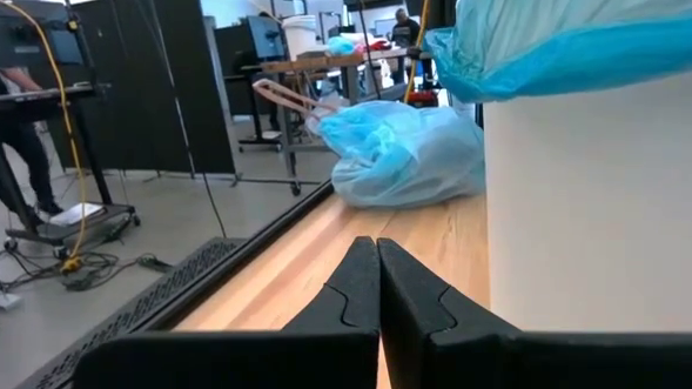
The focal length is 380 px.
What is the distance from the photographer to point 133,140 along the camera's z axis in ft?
12.20

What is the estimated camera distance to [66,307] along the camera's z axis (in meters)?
1.89

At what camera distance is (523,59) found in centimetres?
13.6

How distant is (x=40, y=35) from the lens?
2.21 metres

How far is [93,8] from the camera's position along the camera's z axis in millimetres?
3274

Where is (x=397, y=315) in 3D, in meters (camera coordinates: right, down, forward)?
(0.010, 0.024, 0.077)

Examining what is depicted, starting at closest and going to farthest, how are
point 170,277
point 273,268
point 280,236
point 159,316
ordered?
point 159,316 < point 273,268 < point 280,236 < point 170,277

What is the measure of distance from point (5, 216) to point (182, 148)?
1412 mm

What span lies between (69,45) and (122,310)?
7.513ft

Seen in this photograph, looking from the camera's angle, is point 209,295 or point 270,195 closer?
point 209,295

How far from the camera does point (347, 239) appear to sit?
1.762 ft

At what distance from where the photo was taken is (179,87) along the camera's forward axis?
10.924ft

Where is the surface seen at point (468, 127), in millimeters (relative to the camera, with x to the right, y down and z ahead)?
(191, -105, 595)

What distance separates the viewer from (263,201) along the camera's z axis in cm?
301.1

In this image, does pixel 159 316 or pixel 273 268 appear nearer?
pixel 159 316

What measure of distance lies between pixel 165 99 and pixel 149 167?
78.1cm

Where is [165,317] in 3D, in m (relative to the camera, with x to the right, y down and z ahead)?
(-0.184, 0.126, 0.386)

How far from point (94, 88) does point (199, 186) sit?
1291 millimetres

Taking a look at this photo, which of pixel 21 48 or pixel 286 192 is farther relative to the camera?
pixel 286 192

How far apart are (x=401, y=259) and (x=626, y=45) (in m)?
0.10

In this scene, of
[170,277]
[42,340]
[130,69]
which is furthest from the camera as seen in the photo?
[130,69]

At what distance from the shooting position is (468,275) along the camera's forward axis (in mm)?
421

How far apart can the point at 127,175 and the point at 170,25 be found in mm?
1760
